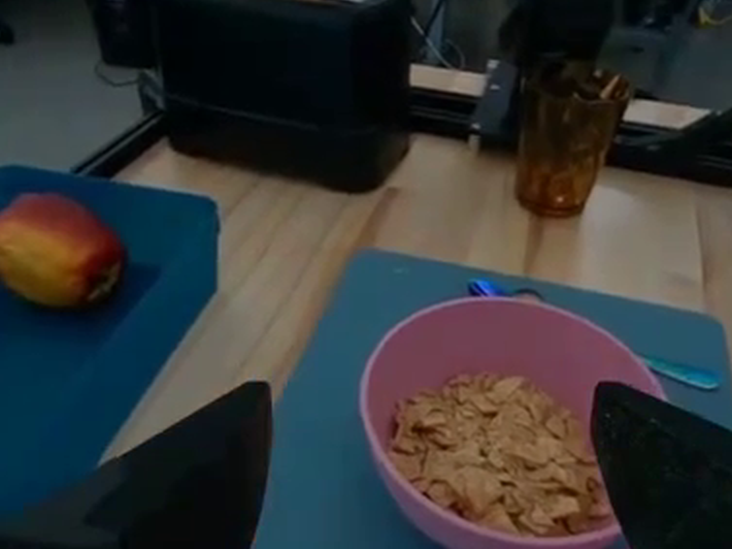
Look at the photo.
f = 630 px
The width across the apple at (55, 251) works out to 83 mm.
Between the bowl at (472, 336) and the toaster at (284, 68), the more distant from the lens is the toaster.
